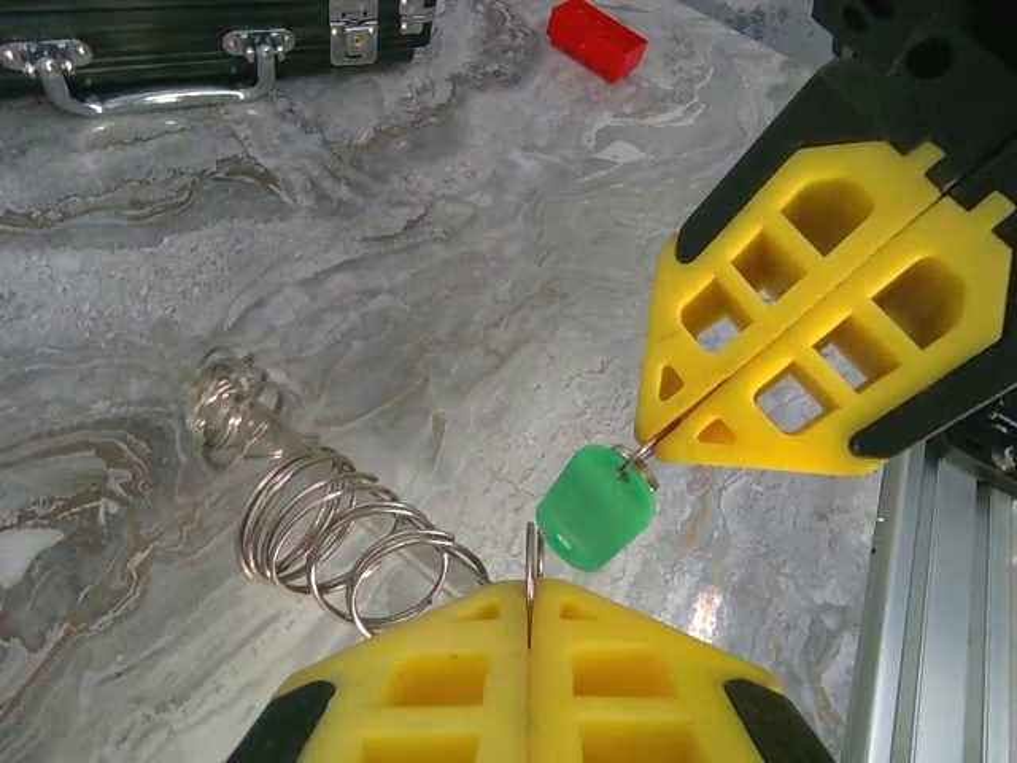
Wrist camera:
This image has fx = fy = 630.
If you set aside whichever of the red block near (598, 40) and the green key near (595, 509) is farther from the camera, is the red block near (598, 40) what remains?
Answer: no
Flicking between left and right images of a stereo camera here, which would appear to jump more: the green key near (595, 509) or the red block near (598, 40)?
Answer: the green key
